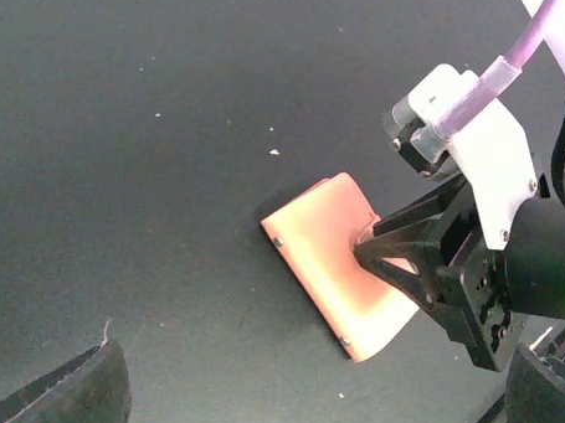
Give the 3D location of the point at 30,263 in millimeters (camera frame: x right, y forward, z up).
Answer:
(-118, 236, -24)

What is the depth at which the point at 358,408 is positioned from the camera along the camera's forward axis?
293 mm

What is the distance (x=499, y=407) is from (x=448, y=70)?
0.266 meters

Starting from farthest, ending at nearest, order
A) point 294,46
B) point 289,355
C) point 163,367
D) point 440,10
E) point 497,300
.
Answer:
point 440,10 → point 294,46 → point 289,355 → point 163,367 → point 497,300

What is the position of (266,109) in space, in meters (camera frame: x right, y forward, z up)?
(-0.011, 0.341, 0.071)

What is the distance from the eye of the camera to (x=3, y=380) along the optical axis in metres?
0.215

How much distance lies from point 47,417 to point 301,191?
0.881 feet

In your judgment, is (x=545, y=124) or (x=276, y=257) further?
(x=545, y=124)

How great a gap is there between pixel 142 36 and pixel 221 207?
12.2 cm

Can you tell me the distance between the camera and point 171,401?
244 mm

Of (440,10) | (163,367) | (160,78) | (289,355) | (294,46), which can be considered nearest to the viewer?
(163,367)

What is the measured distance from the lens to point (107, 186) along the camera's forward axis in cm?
26.7

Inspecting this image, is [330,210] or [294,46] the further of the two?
[294,46]

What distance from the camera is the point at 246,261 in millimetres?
292

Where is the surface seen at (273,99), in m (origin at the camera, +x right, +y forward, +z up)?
(-0.006, 0.349, 0.080)

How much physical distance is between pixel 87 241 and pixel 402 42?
34.3cm

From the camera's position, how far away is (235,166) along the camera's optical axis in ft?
1.024

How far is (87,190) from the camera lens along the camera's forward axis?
261 millimetres

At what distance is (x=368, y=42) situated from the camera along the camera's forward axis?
42.8 cm

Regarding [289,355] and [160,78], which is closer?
[289,355]

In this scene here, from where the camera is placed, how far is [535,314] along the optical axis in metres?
0.217

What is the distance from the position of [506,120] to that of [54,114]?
0.231m

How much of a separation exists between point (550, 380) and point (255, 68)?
311mm
